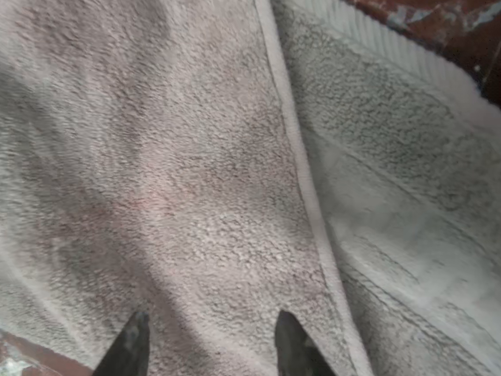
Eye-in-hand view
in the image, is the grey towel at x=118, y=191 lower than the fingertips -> no
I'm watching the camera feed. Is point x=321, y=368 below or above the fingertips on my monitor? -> below
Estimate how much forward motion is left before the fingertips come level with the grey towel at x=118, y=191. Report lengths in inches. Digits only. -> 2.8
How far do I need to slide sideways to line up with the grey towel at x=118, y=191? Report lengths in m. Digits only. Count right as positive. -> -0.047
